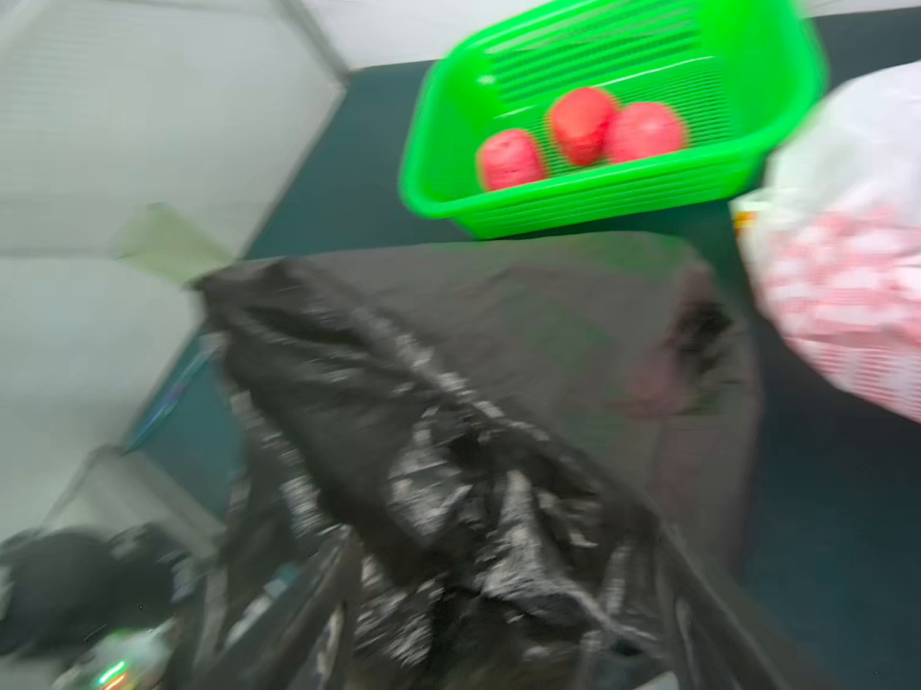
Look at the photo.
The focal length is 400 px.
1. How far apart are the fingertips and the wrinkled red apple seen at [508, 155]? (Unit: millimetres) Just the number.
394
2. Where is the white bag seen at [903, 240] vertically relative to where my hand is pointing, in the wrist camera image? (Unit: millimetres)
up by 21
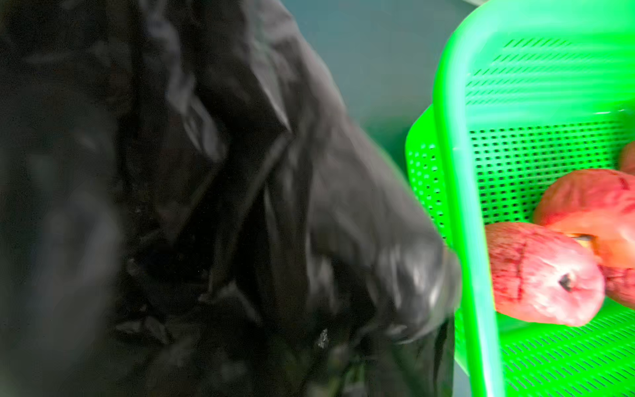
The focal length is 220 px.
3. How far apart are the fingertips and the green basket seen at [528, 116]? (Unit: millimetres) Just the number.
271
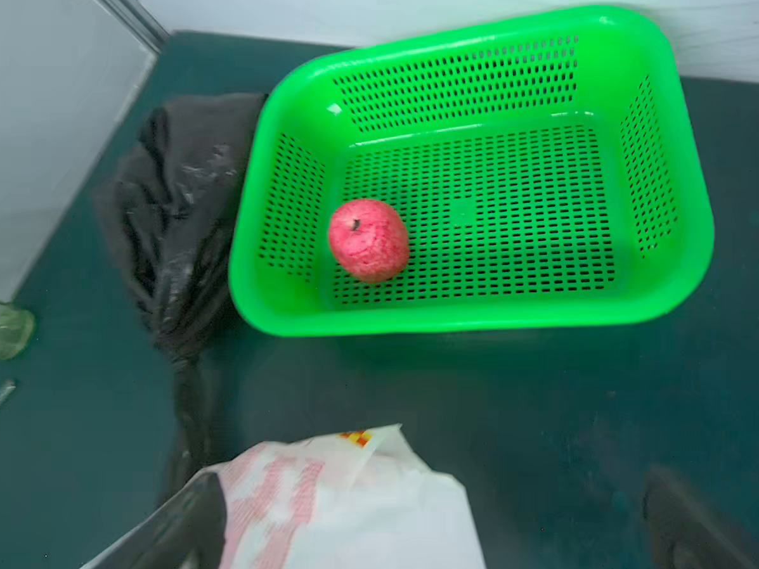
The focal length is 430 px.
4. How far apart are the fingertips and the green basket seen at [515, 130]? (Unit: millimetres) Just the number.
424
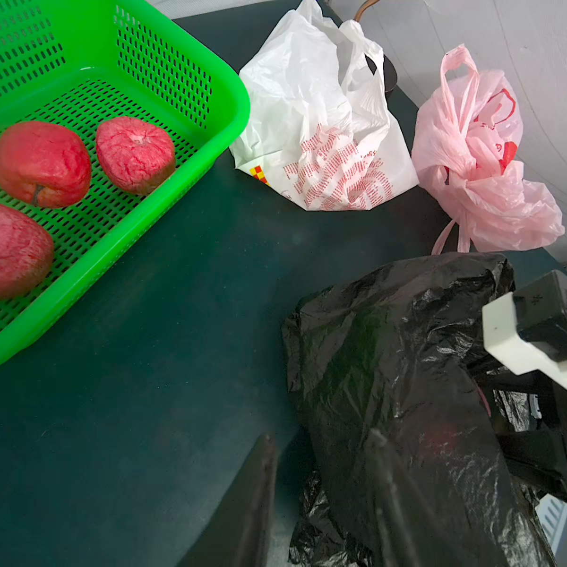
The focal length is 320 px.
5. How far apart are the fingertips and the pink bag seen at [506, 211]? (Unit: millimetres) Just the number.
365
